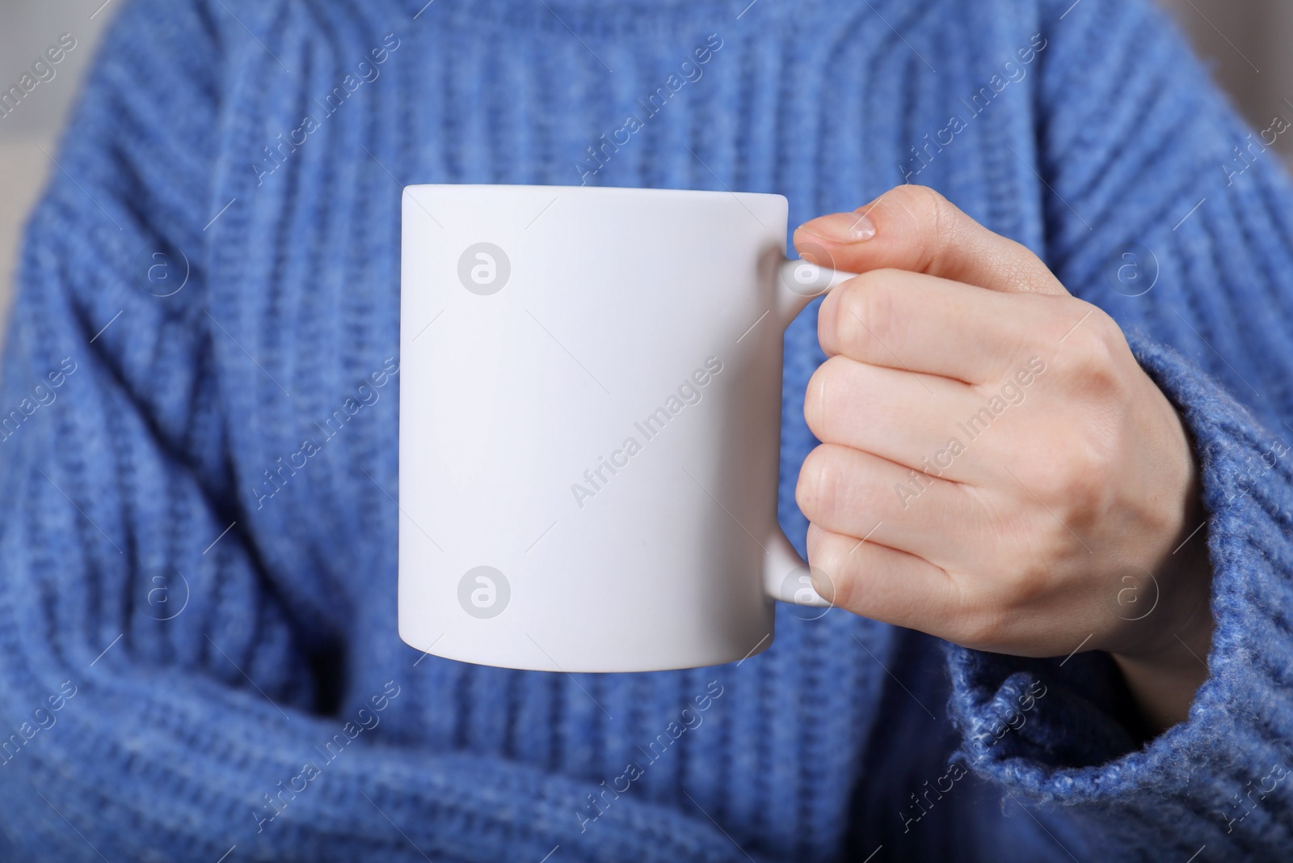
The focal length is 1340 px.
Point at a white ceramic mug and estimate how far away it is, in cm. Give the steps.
Location: (594, 426)
Endpoints: (590, 670), (598, 189)
Size in the image = sqrt((598 - 590)^2 + (670 - 189)^2) = 481 px
Physical size: about 9.7 cm
Depth = focal length * physical size / size in the image = 1340 * 9.7 / 481 = 27.0 cm
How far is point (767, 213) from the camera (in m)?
0.273
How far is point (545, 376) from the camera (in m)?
0.262
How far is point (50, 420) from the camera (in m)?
0.392
